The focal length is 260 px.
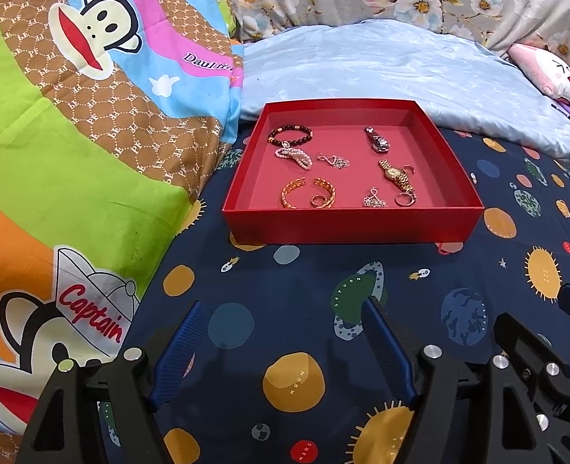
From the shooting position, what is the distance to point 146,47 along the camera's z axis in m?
0.343

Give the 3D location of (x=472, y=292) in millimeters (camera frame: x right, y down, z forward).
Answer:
(173, 56, 187)

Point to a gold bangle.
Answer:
(308, 193)

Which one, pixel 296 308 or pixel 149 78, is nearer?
pixel 296 308

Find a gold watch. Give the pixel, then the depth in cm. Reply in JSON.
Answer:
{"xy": [394, 175], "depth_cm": 28.6}

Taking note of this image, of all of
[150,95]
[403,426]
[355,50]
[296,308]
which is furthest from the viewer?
[355,50]

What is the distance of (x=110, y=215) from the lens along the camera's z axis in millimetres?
211

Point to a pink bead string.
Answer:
(295, 155)

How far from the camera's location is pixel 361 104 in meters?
0.354

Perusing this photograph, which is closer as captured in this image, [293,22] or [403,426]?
[403,426]

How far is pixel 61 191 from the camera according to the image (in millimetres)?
174

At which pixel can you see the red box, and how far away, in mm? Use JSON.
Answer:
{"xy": [352, 222], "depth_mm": 216}

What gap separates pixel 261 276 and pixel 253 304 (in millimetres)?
28

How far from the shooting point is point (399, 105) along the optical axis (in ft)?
1.124

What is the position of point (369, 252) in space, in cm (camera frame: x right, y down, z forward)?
(7.9, 1.9, 23.1)

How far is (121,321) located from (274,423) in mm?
181

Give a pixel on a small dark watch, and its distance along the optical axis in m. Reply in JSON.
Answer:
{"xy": [377, 140], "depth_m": 0.325}

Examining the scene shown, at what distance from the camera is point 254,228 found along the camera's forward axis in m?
0.237

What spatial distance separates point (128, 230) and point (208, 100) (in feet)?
0.832

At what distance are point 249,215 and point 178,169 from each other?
152 mm

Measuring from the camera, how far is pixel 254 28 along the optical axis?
2.869ft

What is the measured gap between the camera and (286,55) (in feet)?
1.964

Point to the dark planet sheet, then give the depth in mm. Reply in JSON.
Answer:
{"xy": [315, 294], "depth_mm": 215}
